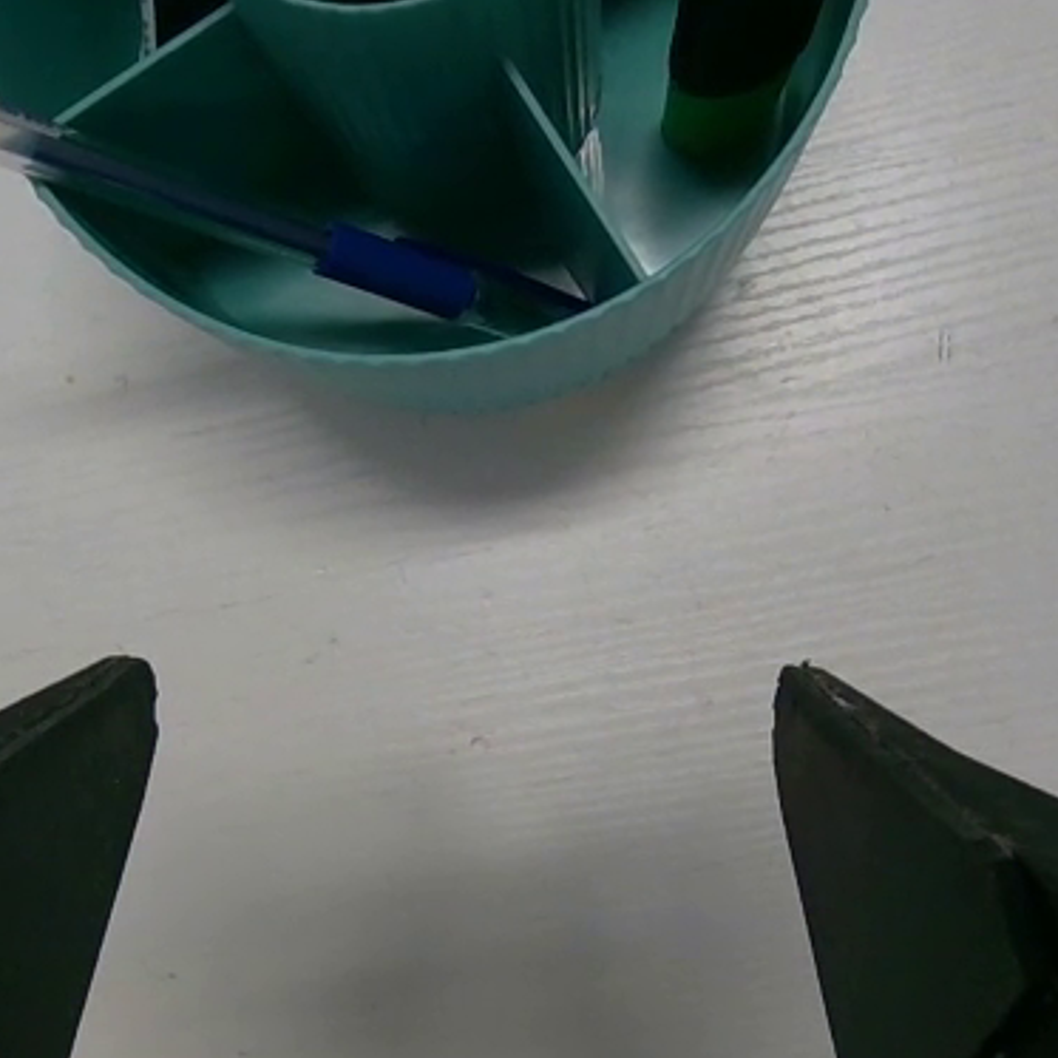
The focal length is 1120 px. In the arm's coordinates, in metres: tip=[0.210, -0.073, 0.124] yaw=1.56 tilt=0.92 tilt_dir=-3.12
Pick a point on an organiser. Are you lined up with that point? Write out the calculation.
Organiser: pixel (435, 60)
Going straight down, the gripper lands at: (504, 647)
Error right in the image ≈ -0.004 m
Error up in the image ≈ 0.091 m
Image right, in the arm's axes = (cos(yaw), sin(yaw)) = (cos(1.56), sin(1.56)) = (0.011, 1.000)
Image up, in the arm's axes = (-sin(yaw), cos(yaw)) = (-1.000, 0.011)
Move = error right × image right + error up × image up = -0.004 × (0.011, 1.000) + 0.091 × (-1.000, 0.011) = (-0.091, -0.003) m
Goal = tip + move = (0.210, -0.073) + (-0.091, -0.003) = (0.119, -0.076) m
Length of the move = √((-0.091)² + (-0.003)²) = 0.091 m
Lined up (within 0.02 m)? 0.091 ≥ 0.02, so no
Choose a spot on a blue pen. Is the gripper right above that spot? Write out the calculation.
Blue pen: pixel (441, 282)
Going straight down, the gripper lands at: (504, 647)
Error right in the image ≈ -0.008 m
Error up in the image ≈ 0.069 m
Image right, in the arm's axes = (cos(yaw), sin(yaw)) = (cos(1.56), sin(1.56)) = (0.011, 1.000)
Image up, in the arm's axes = (-sin(yaw), cos(yaw)) = (-1.000, 0.011)
Move = error right × image right + error up × image up = -0.008 × (0.011, 1.000) + 0.069 × (-1.000, 0.011) = (-0.069, -0.007) m
Goal = tip + move = (0.210, -0.073) + (-0.069, -0.007) = (0.141, -0.080) m
Length of the move = √((-0.069)² + (-0.007)²) = 0.069 m
Lined up (within 0.02 m)? 0.069 ≥ 0.02, so no
